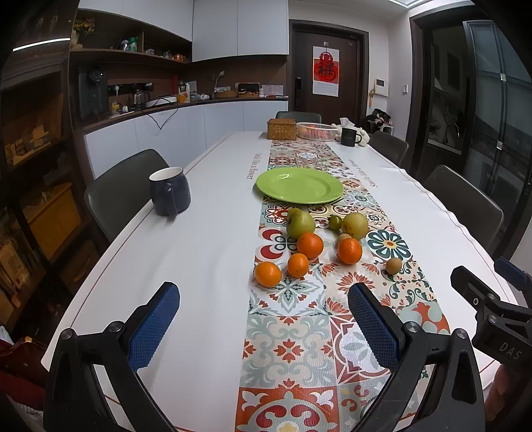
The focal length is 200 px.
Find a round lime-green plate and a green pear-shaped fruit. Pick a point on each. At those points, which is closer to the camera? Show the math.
Round lime-green plate: at (294, 185), depth ≈ 51.6 cm
Green pear-shaped fruit: at (302, 222), depth ≈ 31.5 cm
Comparison: 31.5 < 51.6
Answer: green pear-shaped fruit
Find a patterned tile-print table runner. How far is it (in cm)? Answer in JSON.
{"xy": [313, 374], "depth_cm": 16.4}
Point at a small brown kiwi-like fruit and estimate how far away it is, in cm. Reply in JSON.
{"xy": [394, 264], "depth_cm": 25.9}
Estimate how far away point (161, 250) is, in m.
0.319
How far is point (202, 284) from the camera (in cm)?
26.5
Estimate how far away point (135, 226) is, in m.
0.377
